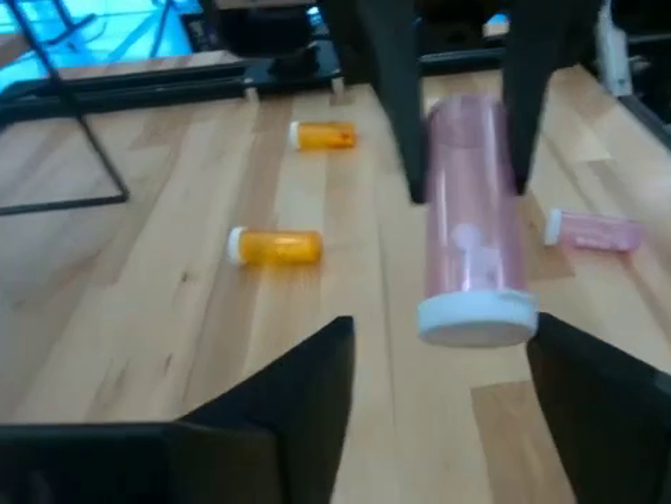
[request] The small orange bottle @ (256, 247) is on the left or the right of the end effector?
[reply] left
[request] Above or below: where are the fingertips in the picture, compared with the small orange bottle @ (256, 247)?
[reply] below
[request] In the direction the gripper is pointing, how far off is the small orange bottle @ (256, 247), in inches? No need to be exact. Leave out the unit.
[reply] 9
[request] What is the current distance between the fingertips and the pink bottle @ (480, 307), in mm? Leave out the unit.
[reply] 23
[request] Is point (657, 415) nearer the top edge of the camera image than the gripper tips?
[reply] no
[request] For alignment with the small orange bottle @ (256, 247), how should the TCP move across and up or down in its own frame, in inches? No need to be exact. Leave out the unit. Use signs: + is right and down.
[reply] [-5, 2]
